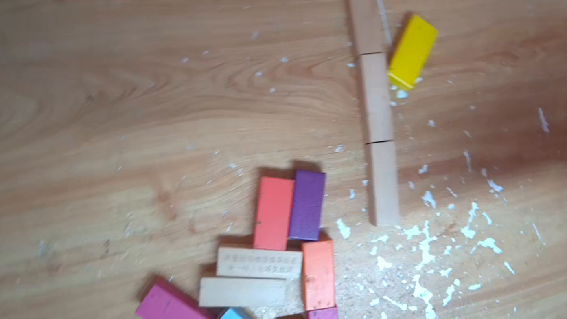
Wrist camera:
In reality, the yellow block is 30 mm wide.
